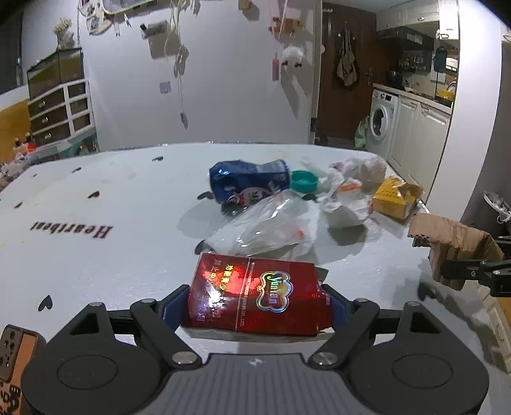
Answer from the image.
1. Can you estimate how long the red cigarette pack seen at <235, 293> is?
7.9 centimetres
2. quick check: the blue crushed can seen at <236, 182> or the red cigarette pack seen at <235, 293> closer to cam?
The red cigarette pack
